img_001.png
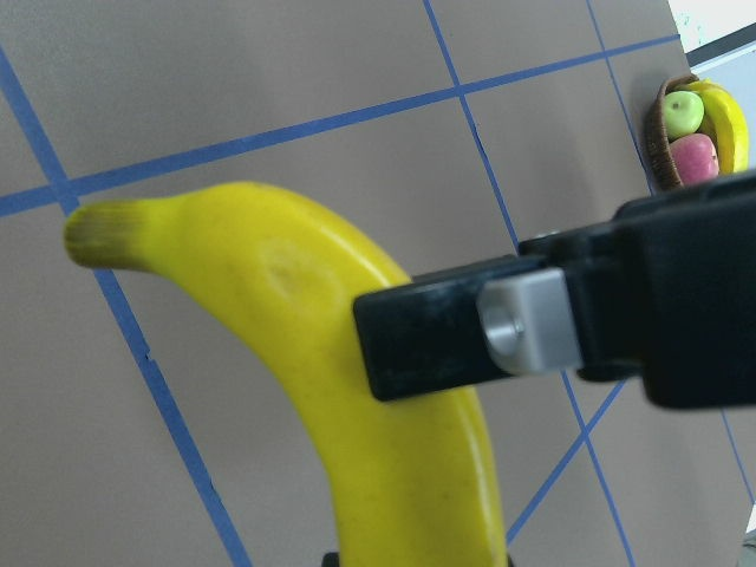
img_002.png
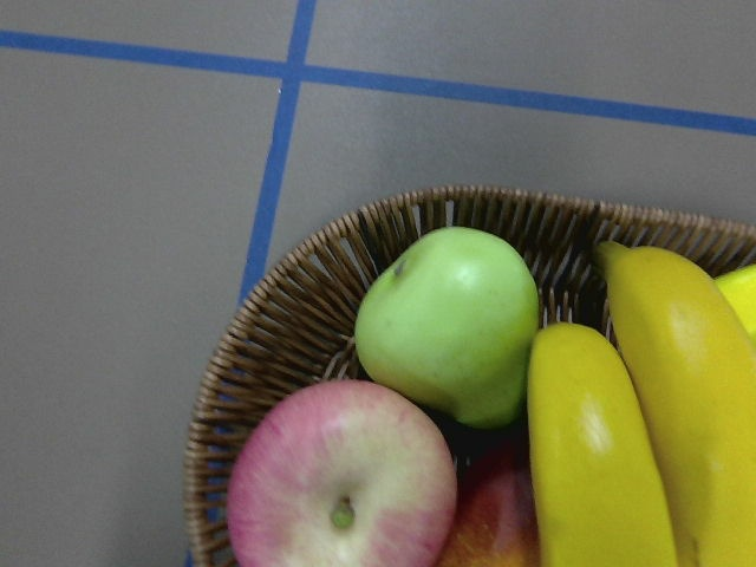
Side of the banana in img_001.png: left.
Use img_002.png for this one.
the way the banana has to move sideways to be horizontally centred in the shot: left.
